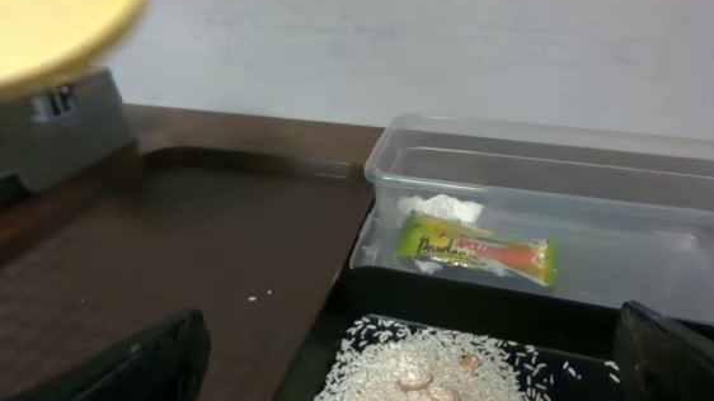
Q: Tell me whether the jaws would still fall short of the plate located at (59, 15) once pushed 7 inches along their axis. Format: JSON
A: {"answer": true}
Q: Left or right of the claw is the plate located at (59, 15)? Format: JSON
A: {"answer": "left"}
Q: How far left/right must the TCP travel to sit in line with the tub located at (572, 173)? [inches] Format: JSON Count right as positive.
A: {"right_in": 6.2}
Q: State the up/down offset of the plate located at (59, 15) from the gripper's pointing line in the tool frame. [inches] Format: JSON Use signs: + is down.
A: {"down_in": -2.5}
